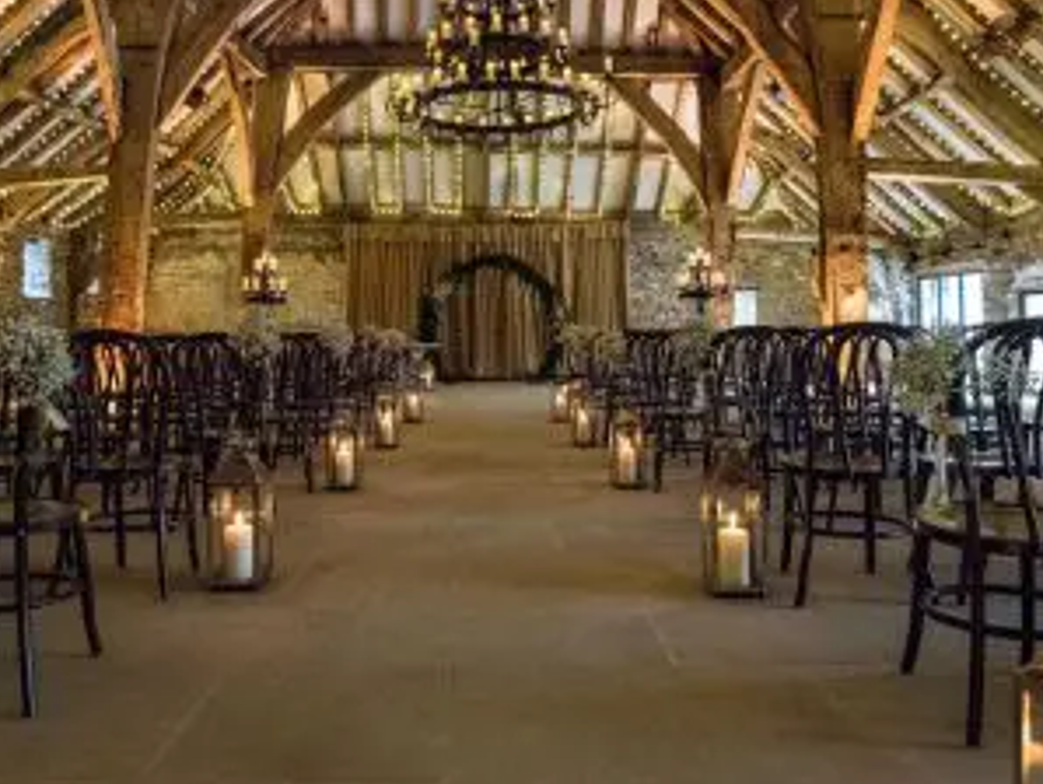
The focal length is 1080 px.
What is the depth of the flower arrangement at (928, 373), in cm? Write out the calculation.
Edges: (947, 330), (928, 427)
Physical span ≈ 30.0 cm
Span in pixels = √((947 − 928)² + (427 − 330)²) = 99 px
Distance from the camera = focal length × physical span / span in pixels = 1080 × 30.0 / 99 = 327.3 cm
